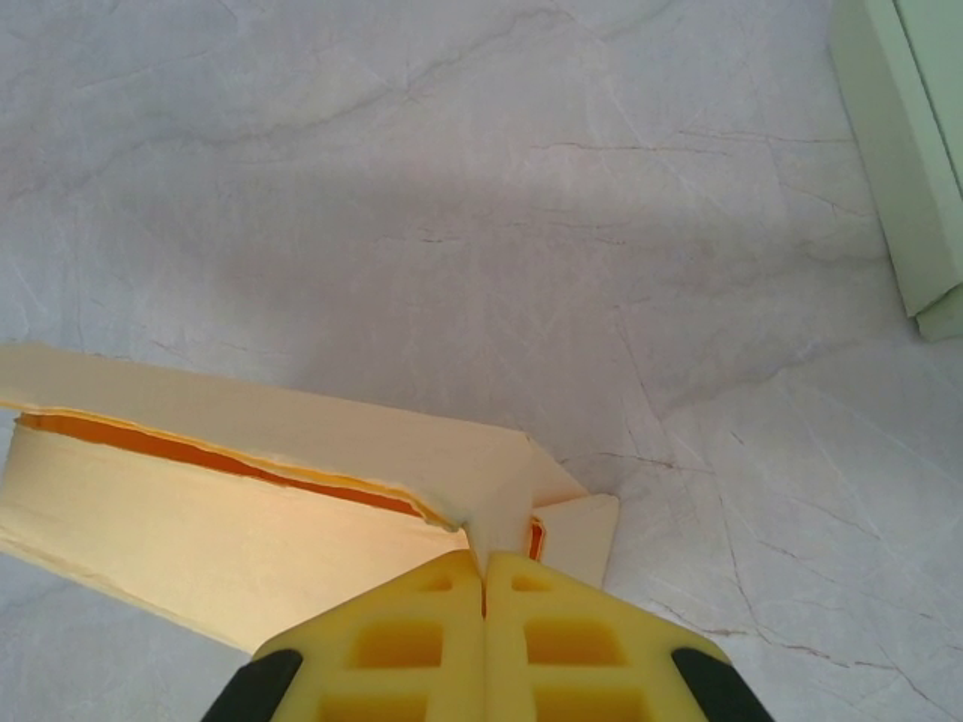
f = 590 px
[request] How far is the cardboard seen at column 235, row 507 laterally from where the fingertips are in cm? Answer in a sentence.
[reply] To line the gripper up with the cardboard seen at column 235, row 507, it needs to move 5.4 centimetres left.
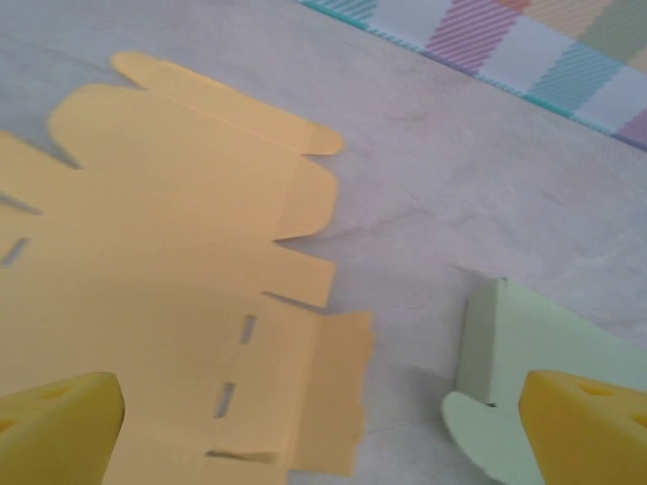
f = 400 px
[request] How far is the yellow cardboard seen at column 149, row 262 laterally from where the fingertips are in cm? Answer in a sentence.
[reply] To line the gripper up with the yellow cardboard seen at column 149, row 262, it needs to move 10.9 centimetres left.
